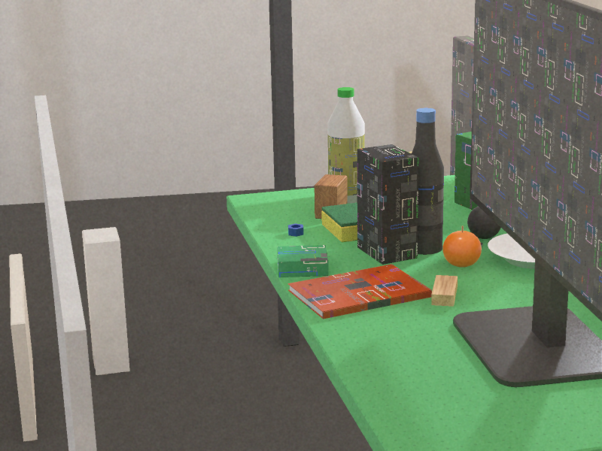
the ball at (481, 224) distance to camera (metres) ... 1.91
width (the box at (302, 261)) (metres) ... 0.08
